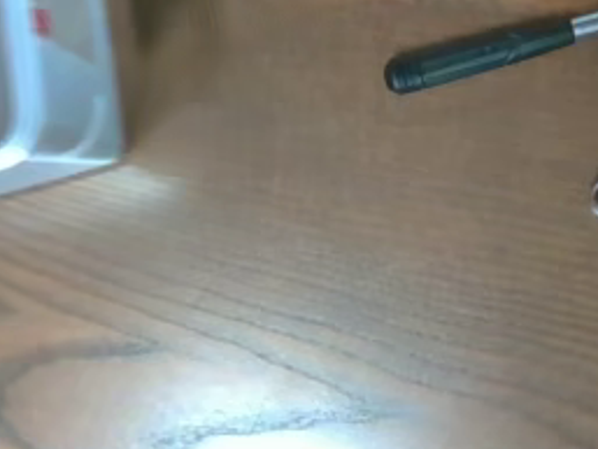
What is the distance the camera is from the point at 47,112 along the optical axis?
0.29 meters

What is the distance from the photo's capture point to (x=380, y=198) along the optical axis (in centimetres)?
33.7

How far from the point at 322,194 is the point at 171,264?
80 millimetres

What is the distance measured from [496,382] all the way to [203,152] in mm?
167

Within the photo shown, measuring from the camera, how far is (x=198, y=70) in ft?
1.18

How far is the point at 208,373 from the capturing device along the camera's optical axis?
13.99 inches

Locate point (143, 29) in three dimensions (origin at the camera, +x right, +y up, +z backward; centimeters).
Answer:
(-7.7, 9.7, -36.8)

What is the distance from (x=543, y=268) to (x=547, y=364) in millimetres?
39

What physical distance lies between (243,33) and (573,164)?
0.16 m

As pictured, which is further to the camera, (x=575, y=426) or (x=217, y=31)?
(x=217, y=31)

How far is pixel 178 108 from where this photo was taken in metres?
0.36

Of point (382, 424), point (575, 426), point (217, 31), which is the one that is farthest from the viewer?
point (217, 31)

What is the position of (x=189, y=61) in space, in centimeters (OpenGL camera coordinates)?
(-5.2, 7.9, -36.1)

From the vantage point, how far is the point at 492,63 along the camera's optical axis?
0.32 m

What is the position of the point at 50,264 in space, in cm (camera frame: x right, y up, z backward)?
(-12.1, -1.8, -37.8)

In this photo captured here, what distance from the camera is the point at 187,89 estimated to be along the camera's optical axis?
361 millimetres

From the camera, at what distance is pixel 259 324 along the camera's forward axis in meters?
0.35

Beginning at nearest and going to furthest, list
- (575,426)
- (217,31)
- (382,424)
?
(575,426)
(382,424)
(217,31)

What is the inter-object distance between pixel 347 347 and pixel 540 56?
0.15 meters

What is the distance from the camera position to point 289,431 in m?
0.34

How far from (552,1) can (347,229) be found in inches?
5.33

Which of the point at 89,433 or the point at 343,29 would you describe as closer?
the point at 343,29

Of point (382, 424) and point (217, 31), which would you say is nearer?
point (382, 424)
